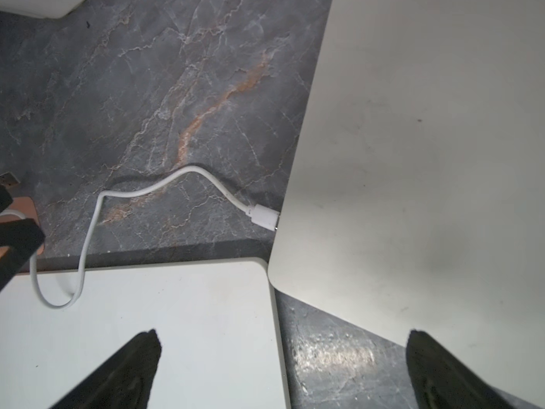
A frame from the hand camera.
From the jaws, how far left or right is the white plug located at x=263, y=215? 1.3 cm to the left
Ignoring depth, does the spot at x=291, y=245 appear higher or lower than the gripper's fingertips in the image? higher
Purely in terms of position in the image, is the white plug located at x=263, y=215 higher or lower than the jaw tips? higher
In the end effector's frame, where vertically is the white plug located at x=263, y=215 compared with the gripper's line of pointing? 1.1 cm up
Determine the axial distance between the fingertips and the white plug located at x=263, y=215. 6.8 cm
